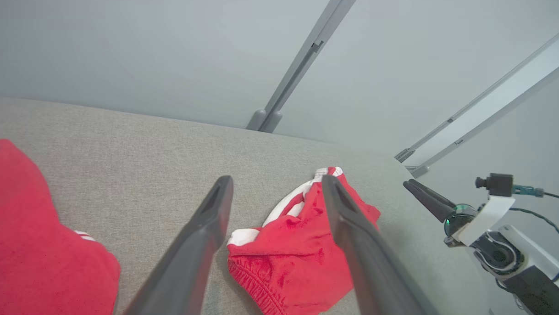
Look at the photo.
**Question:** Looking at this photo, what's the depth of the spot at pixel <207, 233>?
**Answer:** 7.6 centimeters.

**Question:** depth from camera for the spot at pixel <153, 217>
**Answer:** 24.0 centimeters.

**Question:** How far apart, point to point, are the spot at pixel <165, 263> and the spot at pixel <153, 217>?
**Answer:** 20.6 centimeters.

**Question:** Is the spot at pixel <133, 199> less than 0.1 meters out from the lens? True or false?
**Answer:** False.

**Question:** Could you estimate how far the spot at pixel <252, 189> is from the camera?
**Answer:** 34.1 centimeters.

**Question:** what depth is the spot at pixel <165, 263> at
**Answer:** 6.5 centimeters.

